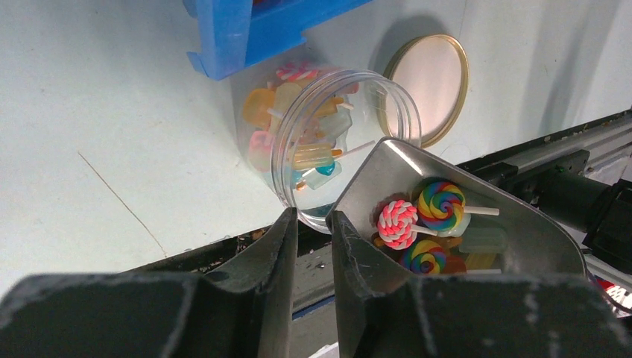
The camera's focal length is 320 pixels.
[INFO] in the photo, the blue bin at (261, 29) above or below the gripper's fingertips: above
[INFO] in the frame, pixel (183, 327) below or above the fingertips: below
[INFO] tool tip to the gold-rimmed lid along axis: 13 cm
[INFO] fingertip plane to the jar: 5 cm
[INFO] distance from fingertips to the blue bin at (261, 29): 8 cm
